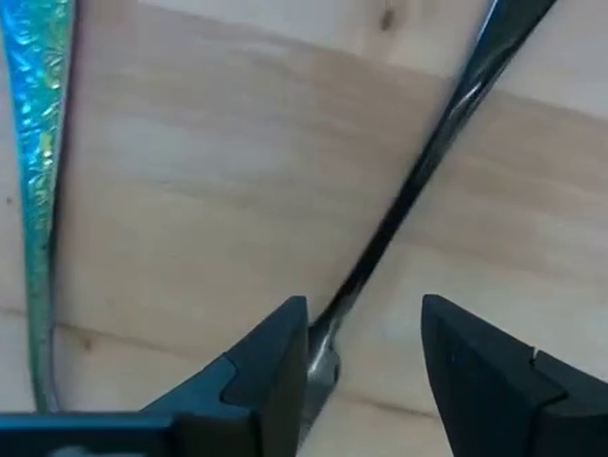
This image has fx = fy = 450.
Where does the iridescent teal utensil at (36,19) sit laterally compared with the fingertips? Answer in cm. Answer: 7.9 cm left
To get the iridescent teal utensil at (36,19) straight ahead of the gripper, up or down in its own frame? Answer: up
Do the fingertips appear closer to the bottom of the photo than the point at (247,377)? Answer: no
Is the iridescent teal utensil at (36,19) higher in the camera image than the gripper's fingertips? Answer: yes
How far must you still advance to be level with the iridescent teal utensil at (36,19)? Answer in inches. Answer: 0.6 in
